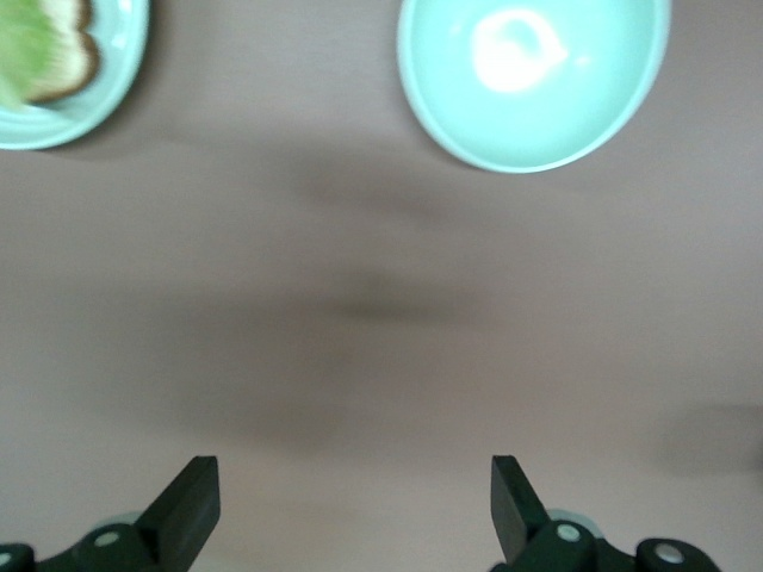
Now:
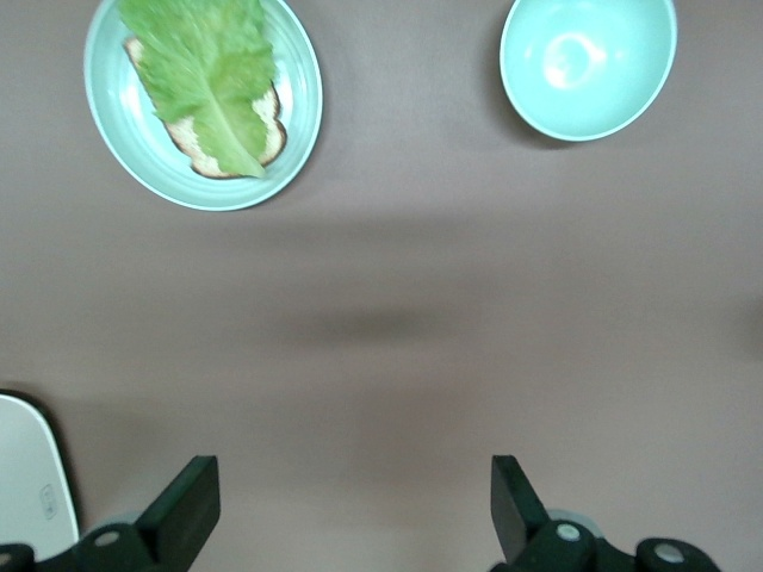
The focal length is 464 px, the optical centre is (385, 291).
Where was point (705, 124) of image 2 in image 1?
[672, 183]
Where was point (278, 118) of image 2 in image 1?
[87, 30]
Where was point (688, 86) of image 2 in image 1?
[664, 128]
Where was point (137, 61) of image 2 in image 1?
out of view
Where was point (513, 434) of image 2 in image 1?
[361, 493]
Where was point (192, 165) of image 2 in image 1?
out of view
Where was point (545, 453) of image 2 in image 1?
[396, 520]
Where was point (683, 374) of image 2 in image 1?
[572, 468]
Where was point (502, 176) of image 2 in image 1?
[400, 188]
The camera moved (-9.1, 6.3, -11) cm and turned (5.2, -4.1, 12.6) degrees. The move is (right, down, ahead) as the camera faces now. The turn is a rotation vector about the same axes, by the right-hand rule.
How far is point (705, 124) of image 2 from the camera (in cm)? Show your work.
In image 1: (672, 183)
Lens distortion: small
Corrected for the turn = (672, 183) rotated by (-5.2, 4.1, -12.6) degrees = (685, 158)
Disparity in y = 158 - 124 = 34 px
Pixels from centre = 158 - 291 = -133 px
Depth = (focal length * move down - pixels from centre * move ahead) / disparity = (464 * 6.3 - (-133) * (-11)) / 34 = (2923.2 - 1463) / 34 = 1460.2 / 34 = 42.9 cm
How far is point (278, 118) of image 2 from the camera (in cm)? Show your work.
In image 1: (87, 30)
Lens distortion: small
Corrected for the turn = (87, 30) rotated by (-5.2, 4.1, -12.6) degrees = (101, 153)
Disparity in x = 101 - 278 = -177 px
Pixels from centre = 101 - 385 = -284 px
Depth = (focal length * move right - pixels from centre * move ahead) / disparity = (464 * (-9.1) - (-284) * (-11)) / (-177) = (-4222.4 - 3124) / (-177) = -7346.4 / (-177) = 41.5 cm
